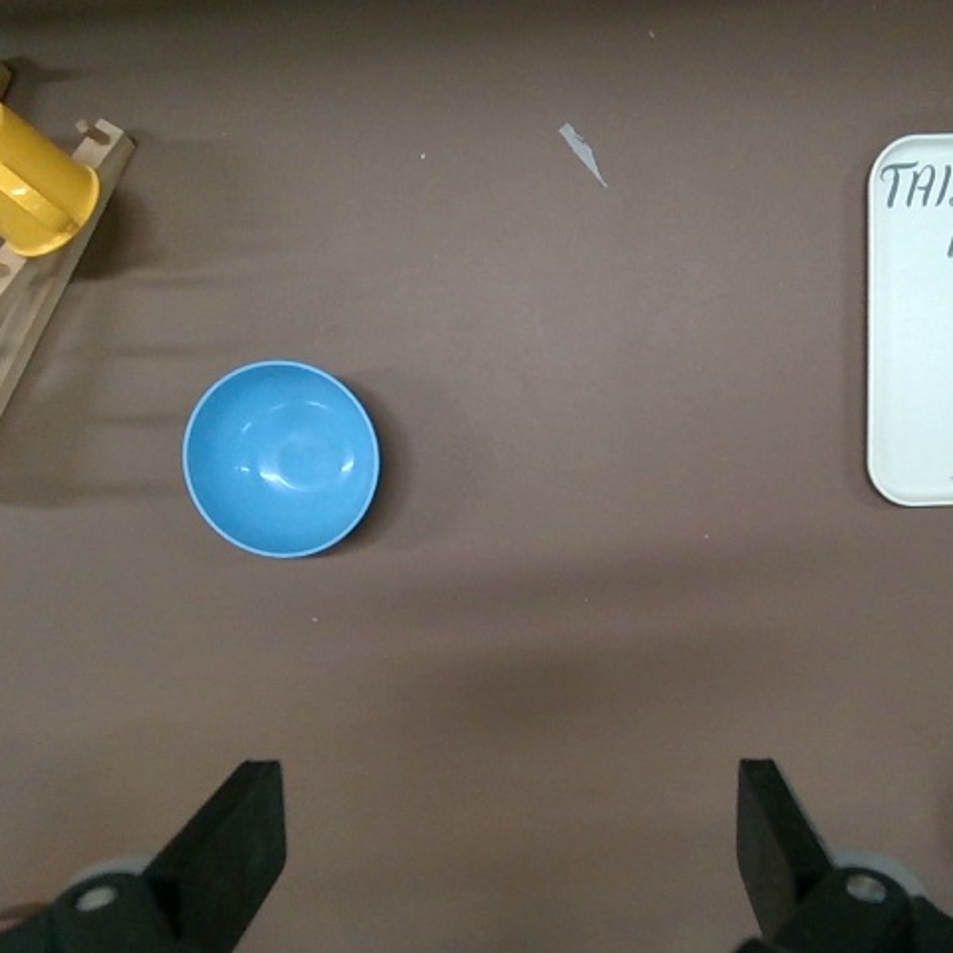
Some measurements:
Robot gripper fingers open to 30cm: is the blue bowl seen at x=280, y=459 too wide to fit between them? Reply YES or NO.
Answer:
NO
Identify the direction, left or right, in which the blue bowl seen at x=280, y=459 must move to be horizontally centred in the picture.
Answer:
right
